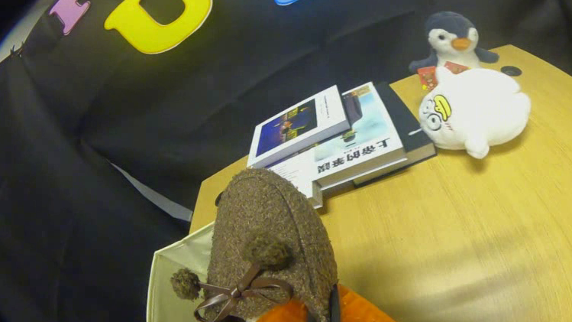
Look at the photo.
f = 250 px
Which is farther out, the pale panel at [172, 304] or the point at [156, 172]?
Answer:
the point at [156, 172]
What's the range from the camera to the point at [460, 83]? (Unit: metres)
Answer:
around 0.311 metres
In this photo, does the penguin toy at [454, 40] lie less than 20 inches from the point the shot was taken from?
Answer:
yes
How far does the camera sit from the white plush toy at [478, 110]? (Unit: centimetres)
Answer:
around 28.4 centimetres
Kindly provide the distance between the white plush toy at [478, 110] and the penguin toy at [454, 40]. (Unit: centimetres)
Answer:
around 16.3 centimetres
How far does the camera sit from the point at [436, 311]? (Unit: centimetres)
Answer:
around 22.4 centimetres
